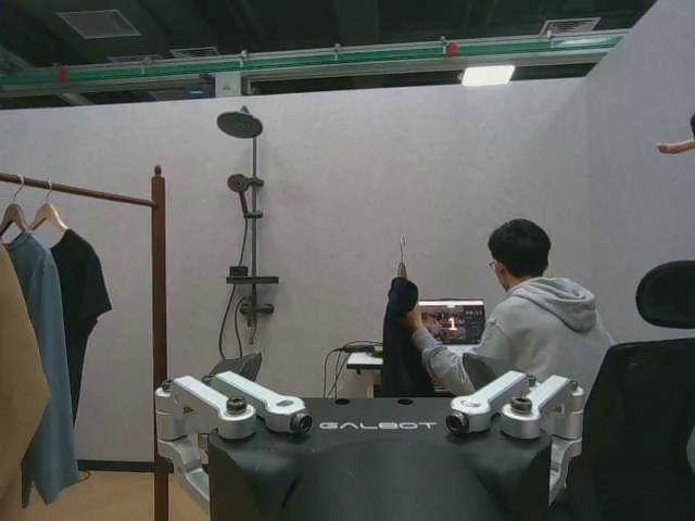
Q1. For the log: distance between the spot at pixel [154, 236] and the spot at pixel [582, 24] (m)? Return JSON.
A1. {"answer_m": 3.96}

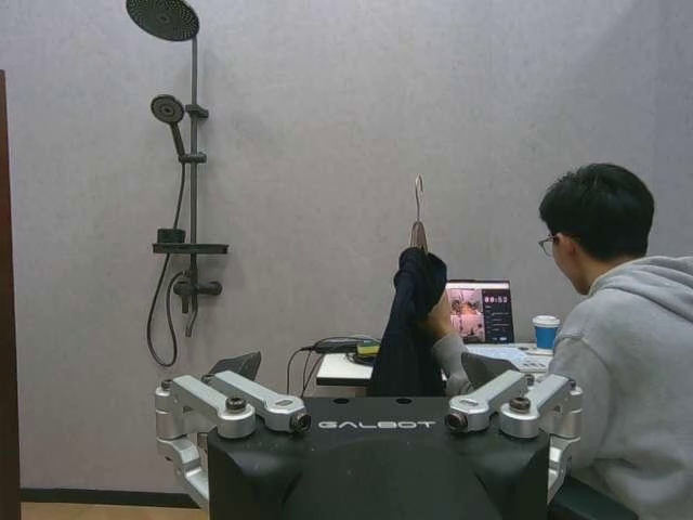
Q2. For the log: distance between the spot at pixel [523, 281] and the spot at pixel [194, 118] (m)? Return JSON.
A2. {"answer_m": 1.46}

